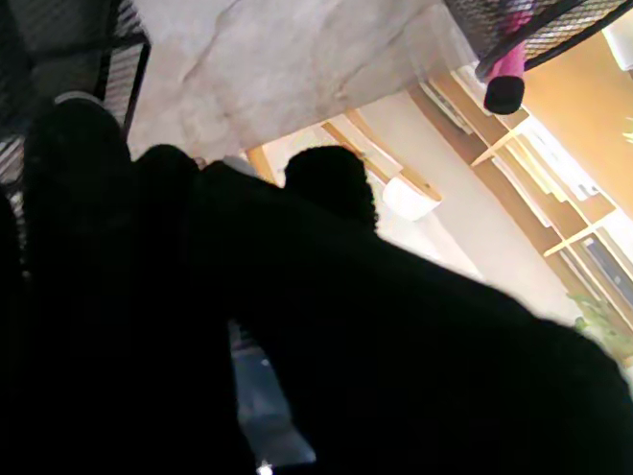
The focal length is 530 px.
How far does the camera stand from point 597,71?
2.260ft

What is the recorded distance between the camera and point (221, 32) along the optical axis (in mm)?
310

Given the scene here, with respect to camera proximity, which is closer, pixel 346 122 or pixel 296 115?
pixel 296 115

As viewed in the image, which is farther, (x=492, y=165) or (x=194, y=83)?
(x=492, y=165)

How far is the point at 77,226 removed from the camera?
0.266ft

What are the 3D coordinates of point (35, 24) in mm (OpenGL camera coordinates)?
(-119, 91, -205)

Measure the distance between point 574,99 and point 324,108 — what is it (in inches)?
12.03

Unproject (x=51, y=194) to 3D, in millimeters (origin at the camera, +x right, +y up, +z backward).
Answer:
(-44, 7, -81)

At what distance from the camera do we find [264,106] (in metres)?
0.453

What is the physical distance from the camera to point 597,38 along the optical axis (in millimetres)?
707

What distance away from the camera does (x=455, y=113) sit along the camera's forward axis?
0.611 metres

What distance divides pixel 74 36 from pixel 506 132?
0.494 m

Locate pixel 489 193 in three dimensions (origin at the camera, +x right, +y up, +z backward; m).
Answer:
(0.167, 0.044, -0.570)

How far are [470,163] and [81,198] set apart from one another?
543 millimetres

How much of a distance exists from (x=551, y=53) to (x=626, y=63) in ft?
1.452

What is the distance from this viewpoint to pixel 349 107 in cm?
57.7

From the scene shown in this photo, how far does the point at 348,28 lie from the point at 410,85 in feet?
0.739

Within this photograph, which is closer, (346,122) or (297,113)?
(297,113)

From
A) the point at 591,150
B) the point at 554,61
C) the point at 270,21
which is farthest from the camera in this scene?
the point at 554,61

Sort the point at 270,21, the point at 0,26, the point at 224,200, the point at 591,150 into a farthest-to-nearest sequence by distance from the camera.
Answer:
the point at 591,150 → the point at 270,21 → the point at 0,26 → the point at 224,200

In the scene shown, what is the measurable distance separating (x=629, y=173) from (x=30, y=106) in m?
0.603

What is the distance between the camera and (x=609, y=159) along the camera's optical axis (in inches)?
24.67

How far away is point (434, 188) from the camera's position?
563 mm
